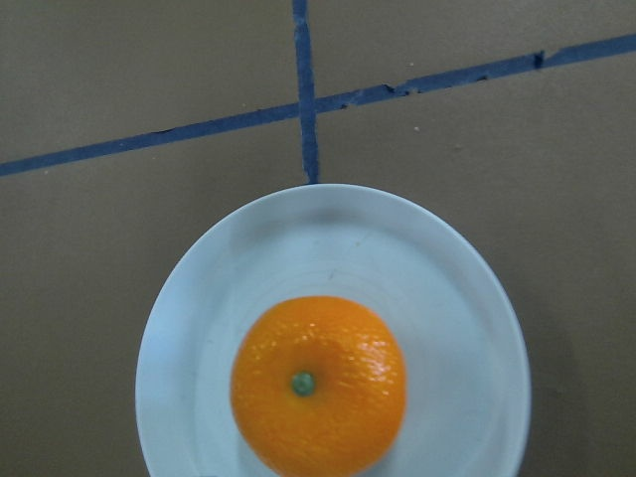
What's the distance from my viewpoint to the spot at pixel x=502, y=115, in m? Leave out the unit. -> 0.242
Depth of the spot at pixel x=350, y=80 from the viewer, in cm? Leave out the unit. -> 27.1
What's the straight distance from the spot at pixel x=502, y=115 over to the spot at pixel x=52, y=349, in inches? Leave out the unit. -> 11.6
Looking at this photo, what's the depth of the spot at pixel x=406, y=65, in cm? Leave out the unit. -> 26.4
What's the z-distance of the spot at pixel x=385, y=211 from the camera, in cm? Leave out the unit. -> 23.2
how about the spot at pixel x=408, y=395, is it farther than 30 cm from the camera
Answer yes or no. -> no
